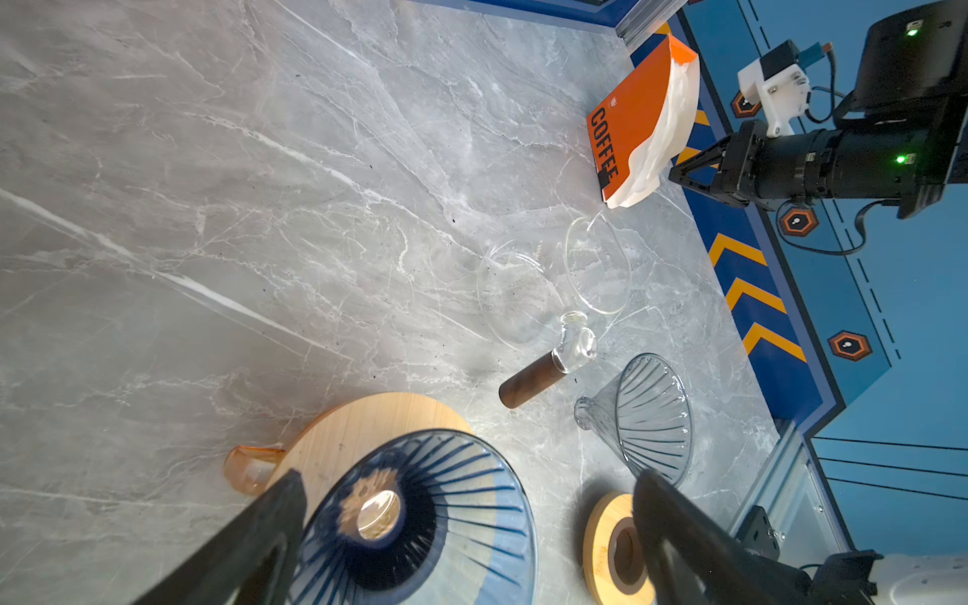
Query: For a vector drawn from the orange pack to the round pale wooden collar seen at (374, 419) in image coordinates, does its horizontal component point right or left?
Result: Left.
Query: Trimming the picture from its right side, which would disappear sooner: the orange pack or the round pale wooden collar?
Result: The orange pack.
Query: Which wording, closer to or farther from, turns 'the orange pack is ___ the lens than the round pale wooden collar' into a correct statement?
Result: Farther from.
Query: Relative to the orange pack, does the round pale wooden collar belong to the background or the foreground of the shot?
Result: The foreground.
